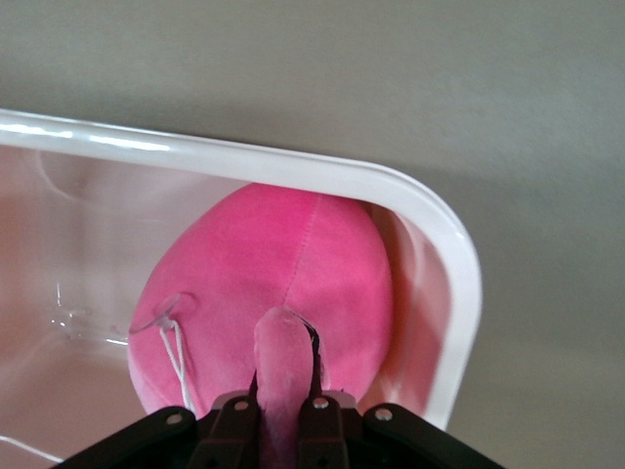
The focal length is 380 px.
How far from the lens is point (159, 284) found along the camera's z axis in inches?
6.99

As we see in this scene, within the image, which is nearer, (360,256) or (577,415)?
(360,256)

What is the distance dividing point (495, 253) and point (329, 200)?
6.52 inches

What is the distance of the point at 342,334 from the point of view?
0.17 meters

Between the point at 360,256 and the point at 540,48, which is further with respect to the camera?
the point at 540,48

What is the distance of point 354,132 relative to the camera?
27.2cm

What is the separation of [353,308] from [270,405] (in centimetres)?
7.3

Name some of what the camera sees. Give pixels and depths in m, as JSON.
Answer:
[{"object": "box", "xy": [444, 254], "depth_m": 0.148}, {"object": "toy", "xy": [283, 264], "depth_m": 0.171}]

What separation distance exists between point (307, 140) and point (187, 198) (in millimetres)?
104

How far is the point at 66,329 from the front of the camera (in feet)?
1.09

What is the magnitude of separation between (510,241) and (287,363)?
0.24 metres

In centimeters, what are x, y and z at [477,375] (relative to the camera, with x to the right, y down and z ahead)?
(14.0, 12.1, 32.5)

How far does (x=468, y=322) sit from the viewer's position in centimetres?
15.6

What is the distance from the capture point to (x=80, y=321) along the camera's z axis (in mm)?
332

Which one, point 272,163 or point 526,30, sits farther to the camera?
point 526,30

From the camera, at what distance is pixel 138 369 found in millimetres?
162

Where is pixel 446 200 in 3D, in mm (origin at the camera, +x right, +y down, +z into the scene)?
(99, -26, 282)

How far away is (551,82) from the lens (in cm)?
25.3
